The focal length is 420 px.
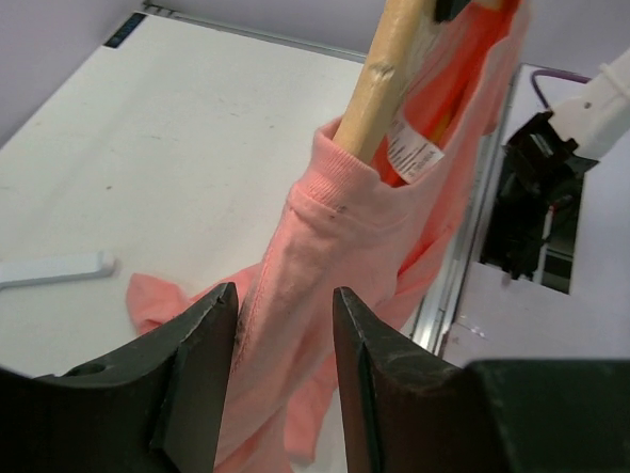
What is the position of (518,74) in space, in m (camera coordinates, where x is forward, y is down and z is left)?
(0.724, -0.274, -0.345)

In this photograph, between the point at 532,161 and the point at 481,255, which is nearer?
the point at 532,161

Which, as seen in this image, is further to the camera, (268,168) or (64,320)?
(268,168)

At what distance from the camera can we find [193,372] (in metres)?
0.086

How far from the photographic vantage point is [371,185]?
0.150 m

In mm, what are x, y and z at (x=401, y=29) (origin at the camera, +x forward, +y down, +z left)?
(140, -68, -28)

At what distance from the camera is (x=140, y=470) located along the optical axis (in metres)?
0.064

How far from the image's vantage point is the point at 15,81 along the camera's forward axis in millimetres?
669

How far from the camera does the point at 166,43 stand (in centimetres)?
79.3

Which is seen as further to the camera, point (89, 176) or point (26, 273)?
point (89, 176)

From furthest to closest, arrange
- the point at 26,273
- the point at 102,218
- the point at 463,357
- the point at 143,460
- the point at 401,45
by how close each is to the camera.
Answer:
1. the point at 102,218
2. the point at 26,273
3. the point at 463,357
4. the point at 401,45
5. the point at 143,460

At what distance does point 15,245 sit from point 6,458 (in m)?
0.674

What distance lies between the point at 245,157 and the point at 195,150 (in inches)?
3.28

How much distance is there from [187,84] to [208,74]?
0.043 metres

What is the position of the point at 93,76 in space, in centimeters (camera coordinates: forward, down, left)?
(75.0, -29.2, 40.5)

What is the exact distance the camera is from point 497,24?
0.227 meters

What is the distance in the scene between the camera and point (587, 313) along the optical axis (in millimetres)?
524

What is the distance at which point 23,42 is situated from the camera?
66.3 centimetres

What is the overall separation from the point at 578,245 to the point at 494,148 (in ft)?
0.606

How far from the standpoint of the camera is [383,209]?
6.51 inches

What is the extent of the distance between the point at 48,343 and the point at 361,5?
718 mm

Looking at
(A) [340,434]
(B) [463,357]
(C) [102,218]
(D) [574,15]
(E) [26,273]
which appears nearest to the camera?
(A) [340,434]

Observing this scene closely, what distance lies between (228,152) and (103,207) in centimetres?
20.4
